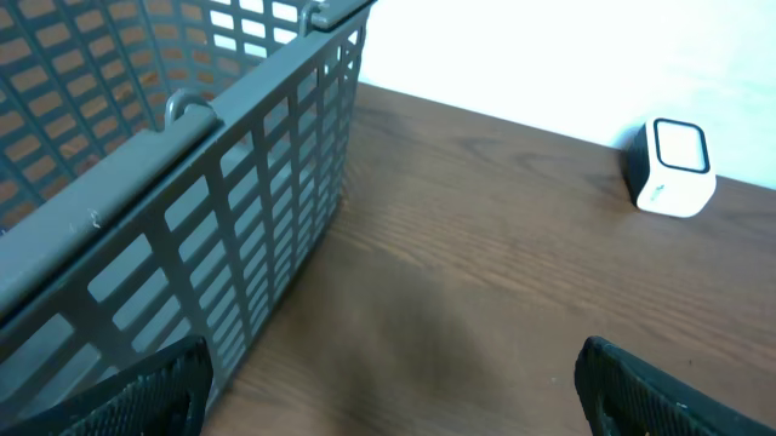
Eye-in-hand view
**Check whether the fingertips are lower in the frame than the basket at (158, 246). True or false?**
true

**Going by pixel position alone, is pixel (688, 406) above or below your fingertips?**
below

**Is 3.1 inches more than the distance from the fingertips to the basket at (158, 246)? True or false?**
false

